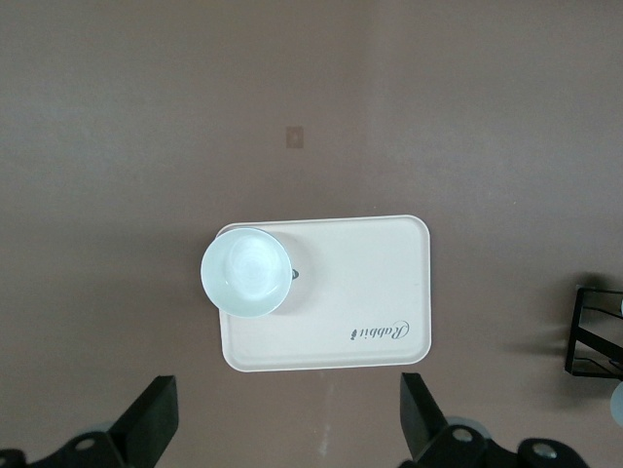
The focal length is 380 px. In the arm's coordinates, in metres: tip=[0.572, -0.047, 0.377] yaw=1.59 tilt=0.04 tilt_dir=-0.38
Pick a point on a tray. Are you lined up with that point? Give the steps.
Tray: pixel (355, 309)
Going straight down, the gripper lands at: (312, 247)
Offset right in the picture ≈ 0.062 m
Offset up in the picture ≈ -0.092 m
Picture right, in the arm's axes = (cos(yaw), sin(yaw)) = (cos(1.59), sin(1.59)) = (-0.019, 1.000)
Picture up, in the arm's axes = (-sin(yaw), cos(yaw)) = (-1.000, -0.019)
Move = offset right × picture right + offset up × picture up = 0.062 × (-0.019, 1.000) + (-0.092) × (-1.000, -0.019) = (0.091, 0.064) m
Goal = tip + move = (0.572, -0.047) + (0.091, 0.064) = (0.663, 0.017) m
Length of the move = √(0.091² + 0.064²) = 0.111 m
Lined up (within 0.02 m)? 0.111 ≥ 0.02, so no
